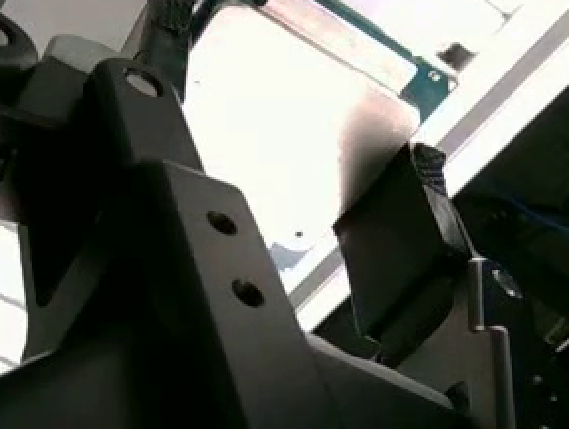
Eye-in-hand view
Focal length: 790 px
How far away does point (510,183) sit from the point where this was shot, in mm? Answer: 1310 mm.
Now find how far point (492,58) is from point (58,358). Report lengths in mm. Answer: 251 mm.
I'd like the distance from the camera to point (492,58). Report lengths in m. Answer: 0.296 m.
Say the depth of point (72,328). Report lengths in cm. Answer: 10.1 cm.
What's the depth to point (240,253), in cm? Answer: 9.0 cm.
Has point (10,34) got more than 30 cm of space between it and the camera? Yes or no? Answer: No.
